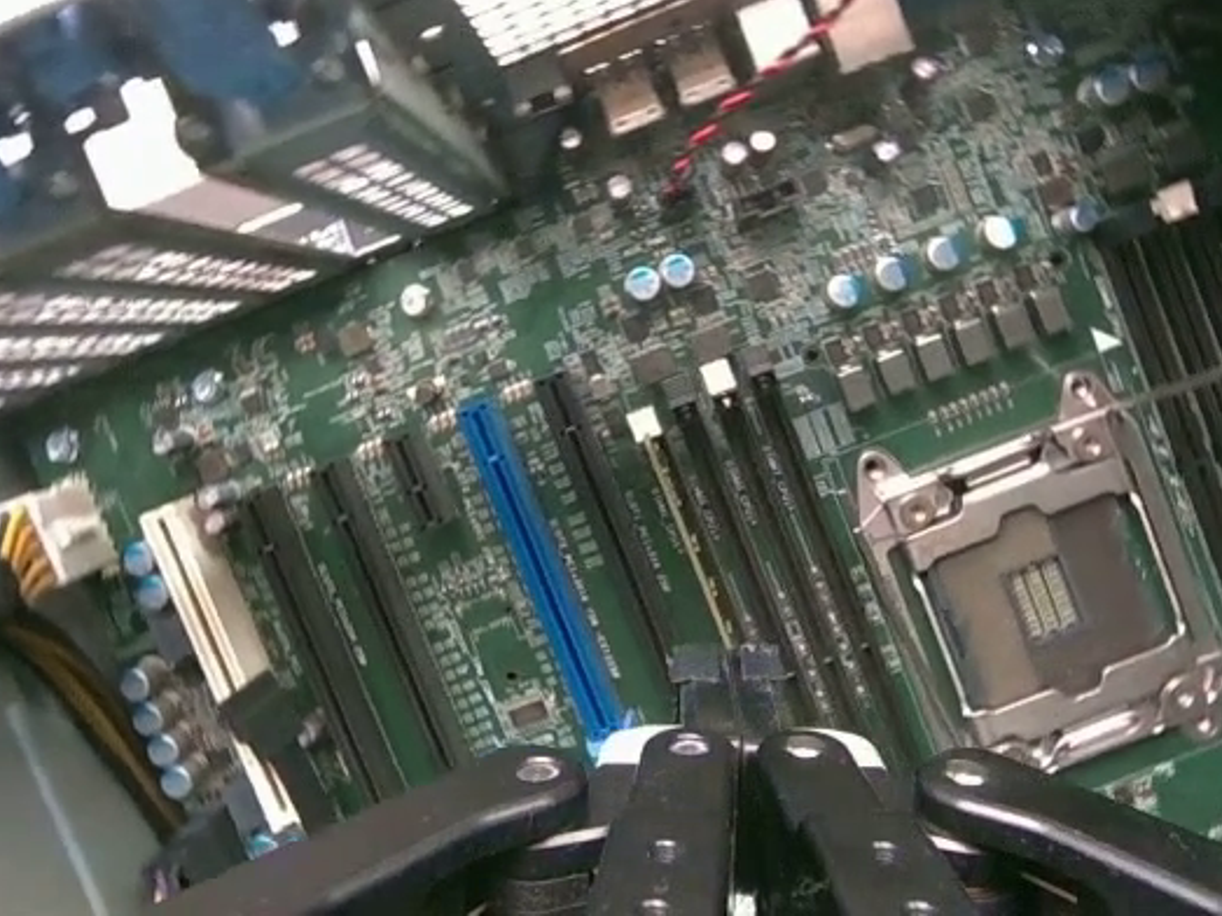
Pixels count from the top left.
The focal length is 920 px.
The width across the CPU socket at <1043, 599> works out to 77 millimeters.
The segment joining the CPU socket at <1043, 599> and the motherboard at <933, 396> has a length of 60 millimeters.
